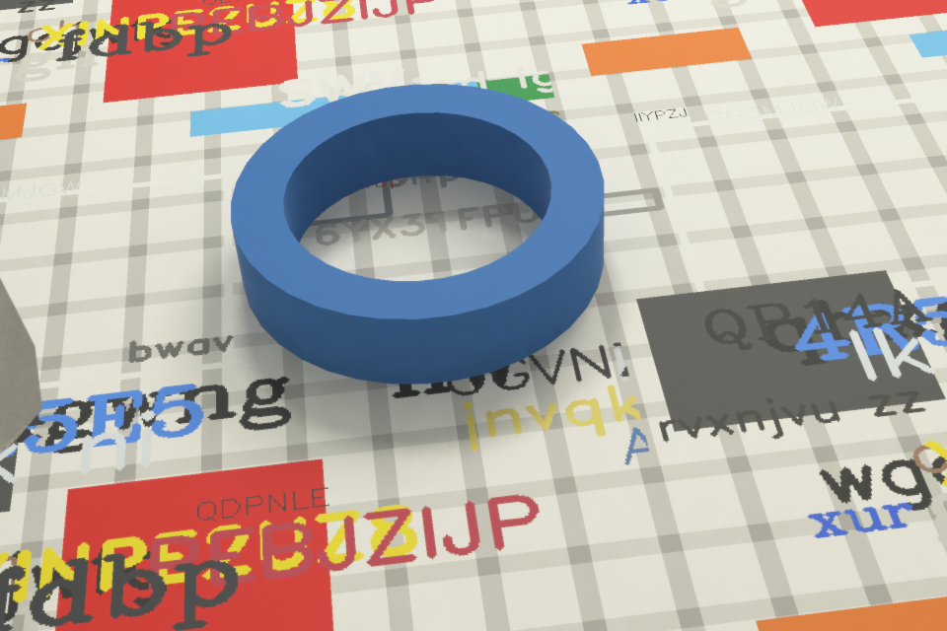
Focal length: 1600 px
Given 27 cm, is the surface at (246, 199) nearer the camera than that? No.
whats closer to the camera the surface at (53, 14) or the surface at (387, 132) surface at (387, 132)
How far away does the surface at (778, 122) sit from the point where this was shot? [cm] 50.9
So how far is the surface at (778, 122) from the surface at (246, 199)? [cm] 17.3
How far do you reckon the surface at (368, 30) is from the surface at (703, 232)? [cm] 15.6
Compared with the surface at (703, 232), is the surface at (368, 30) closer to the camera? No.
Does the surface at (741, 155) sit beyond the 29 cm mark from the camera? Yes.
How far is the surface at (387, 132) located from the surface at (53, 14)? [cm] 16.4
